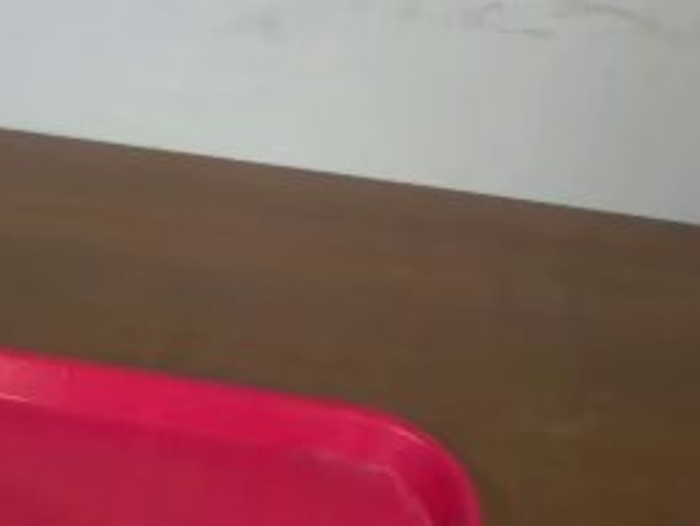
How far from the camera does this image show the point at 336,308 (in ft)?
1.561

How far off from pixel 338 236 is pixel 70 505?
0.876ft

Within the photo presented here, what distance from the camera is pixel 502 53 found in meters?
0.594

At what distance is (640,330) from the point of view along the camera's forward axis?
50.4 centimetres

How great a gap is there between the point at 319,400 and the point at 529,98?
29.3 centimetres

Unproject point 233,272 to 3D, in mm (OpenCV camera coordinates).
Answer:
(-65, 5, 492)

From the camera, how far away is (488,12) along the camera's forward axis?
582 millimetres

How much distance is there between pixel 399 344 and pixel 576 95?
24.4 centimetres

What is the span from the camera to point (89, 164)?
0.591m

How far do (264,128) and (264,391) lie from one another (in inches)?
11.45

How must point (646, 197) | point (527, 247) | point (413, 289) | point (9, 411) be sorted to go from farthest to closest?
point (646, 197)
point (527, 247)
point (413, 289)
point (9, 411)

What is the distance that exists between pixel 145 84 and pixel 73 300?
217 millimetres

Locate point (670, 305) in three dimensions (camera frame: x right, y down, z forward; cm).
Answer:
(18.1, 2.5, 53.5)

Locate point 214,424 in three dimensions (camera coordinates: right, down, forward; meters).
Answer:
(-0.057, 0.067, 0.368)

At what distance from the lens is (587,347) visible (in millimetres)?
481

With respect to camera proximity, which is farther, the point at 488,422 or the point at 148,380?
the point at 488,422

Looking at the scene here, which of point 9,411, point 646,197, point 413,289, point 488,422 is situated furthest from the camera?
point 646,197

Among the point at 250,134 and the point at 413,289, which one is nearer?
the point at 413,289

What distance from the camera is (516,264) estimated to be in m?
0.552

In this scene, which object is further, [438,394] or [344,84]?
[344,84]

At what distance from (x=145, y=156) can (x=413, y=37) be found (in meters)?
0.198

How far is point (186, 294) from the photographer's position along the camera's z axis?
1.524 feet

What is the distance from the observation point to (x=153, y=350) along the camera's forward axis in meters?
0.418
